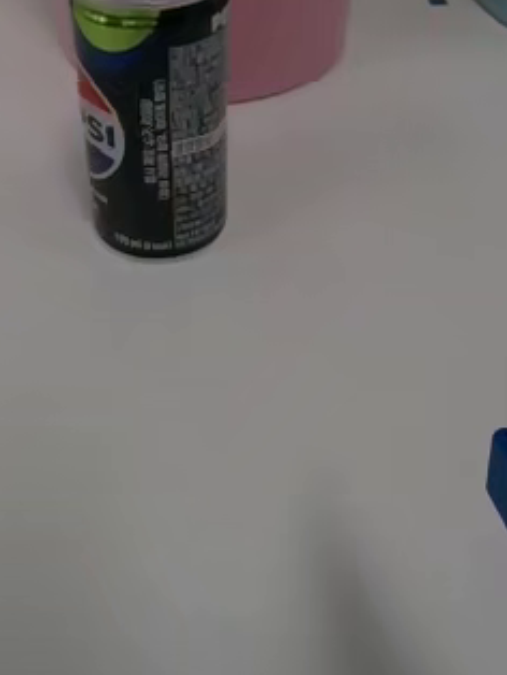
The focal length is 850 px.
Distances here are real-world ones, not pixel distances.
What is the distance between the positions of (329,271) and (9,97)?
19.7cm

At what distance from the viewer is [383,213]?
337 millimetres

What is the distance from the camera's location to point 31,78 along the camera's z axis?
1.353 feet

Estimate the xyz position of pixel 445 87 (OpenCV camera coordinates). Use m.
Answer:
(0.095, -0.123, 0.411)

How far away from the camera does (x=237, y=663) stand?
0.204 meters

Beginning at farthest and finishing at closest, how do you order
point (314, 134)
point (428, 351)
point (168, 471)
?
point (314, 134) > point (428, 351) > point (168, 471)

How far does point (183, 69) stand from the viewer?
0.258 meters

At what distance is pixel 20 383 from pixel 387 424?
112 mm

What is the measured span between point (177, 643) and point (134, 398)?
7.7cm

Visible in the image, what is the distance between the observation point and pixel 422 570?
0.734 feet

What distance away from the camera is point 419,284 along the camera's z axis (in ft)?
0.999

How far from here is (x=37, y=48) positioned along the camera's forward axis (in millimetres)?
435

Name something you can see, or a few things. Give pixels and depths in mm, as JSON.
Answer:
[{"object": "aluminum can", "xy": [153, 102], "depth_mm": 263}]

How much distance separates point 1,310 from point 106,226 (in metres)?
0.051

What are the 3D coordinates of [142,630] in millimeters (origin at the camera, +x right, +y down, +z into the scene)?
(-27, 69, 209)

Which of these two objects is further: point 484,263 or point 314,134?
point 314,134

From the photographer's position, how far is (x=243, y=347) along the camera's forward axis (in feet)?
0.915

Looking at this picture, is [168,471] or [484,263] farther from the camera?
[484,263]
